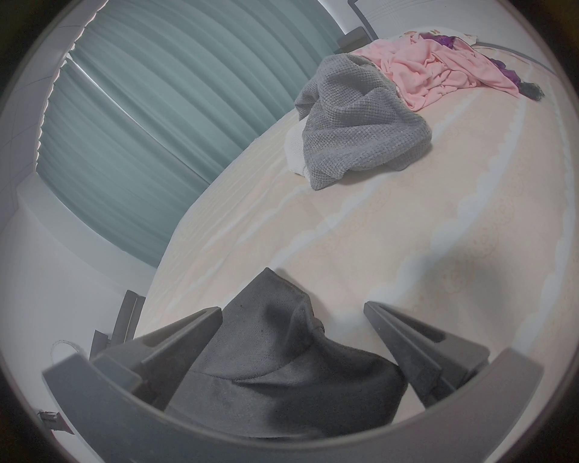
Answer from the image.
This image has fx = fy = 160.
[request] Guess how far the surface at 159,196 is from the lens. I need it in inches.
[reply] 49.0 in
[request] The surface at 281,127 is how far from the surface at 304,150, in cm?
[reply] 50.1 cm
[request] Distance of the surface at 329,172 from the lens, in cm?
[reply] 13.5 cm
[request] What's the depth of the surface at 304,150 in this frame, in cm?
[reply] 17.0 cm
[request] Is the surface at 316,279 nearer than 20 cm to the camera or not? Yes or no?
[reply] yes
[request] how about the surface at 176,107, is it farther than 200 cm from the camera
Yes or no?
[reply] no
